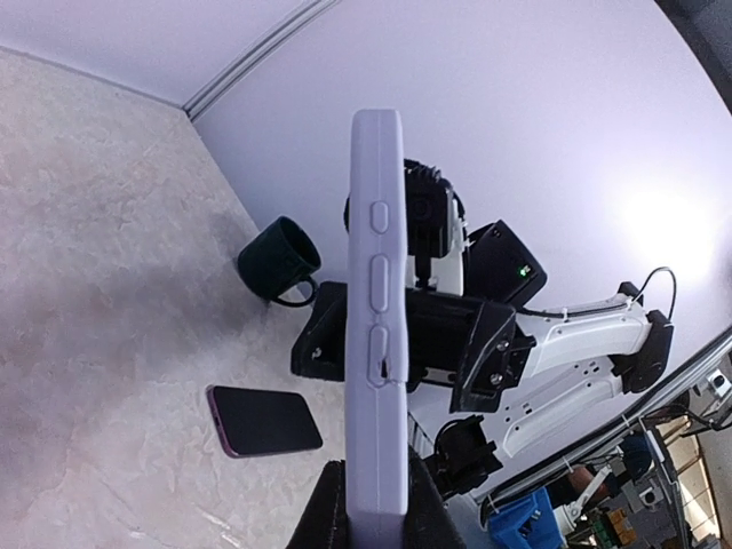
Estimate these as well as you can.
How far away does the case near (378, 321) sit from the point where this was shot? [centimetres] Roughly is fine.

Depth: 7 cm.

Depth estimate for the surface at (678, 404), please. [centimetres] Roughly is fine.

63 cm.

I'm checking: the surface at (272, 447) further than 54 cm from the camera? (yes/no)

no

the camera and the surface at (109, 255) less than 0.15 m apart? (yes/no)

no

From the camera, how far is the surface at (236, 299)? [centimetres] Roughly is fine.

I'd say 49 cm.

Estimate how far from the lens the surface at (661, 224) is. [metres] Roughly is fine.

Depth: 0.62 m.

